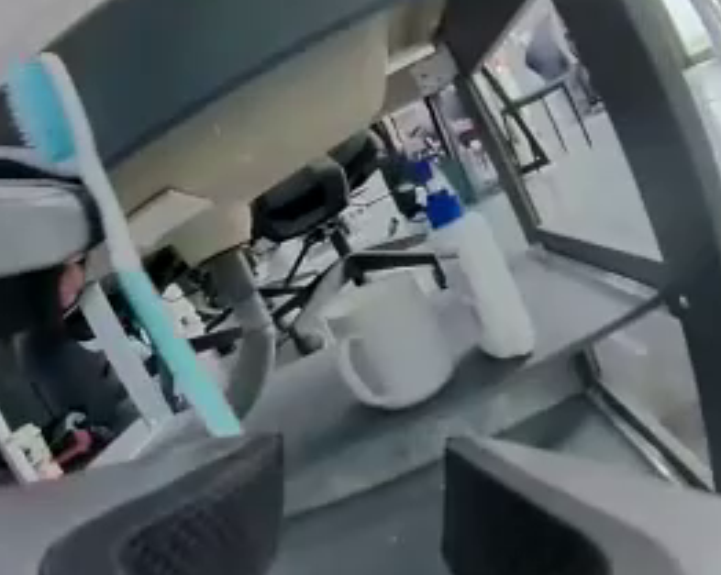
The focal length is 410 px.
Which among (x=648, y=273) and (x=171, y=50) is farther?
(x=648, y=273)

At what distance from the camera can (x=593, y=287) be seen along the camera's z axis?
34.6cm

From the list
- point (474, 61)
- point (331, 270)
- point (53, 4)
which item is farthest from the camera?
point (331, 270)

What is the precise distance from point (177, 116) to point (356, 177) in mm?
829

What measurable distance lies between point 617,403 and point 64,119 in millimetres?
673

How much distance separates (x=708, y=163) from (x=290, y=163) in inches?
13.50

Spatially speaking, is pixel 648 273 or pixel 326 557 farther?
pixel 326 557

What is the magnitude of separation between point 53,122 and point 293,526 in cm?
75.4

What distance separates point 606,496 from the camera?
7.1 cm

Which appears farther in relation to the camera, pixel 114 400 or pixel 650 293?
pixel 114 400

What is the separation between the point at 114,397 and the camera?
4.207 feet

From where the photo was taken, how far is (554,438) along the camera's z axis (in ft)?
1.913

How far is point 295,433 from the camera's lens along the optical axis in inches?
15.21

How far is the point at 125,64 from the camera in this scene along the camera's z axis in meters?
0.182

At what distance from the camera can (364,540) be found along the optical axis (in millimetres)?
584

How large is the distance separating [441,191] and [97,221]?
0.244 meters

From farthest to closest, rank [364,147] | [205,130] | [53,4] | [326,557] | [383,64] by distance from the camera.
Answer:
[364,147]
[326,557]
[383,64]
[205,130]
[53,4]

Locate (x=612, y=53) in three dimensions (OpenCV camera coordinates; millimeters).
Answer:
(146, -131, 193)

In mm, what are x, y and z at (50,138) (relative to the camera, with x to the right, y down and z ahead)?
(-94, -43, 103)

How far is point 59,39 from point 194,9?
0.084m

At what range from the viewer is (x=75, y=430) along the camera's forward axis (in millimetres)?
1067

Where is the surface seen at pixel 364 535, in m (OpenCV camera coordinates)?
(0.006, 0.378, 0.594)

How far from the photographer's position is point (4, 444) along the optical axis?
705mm
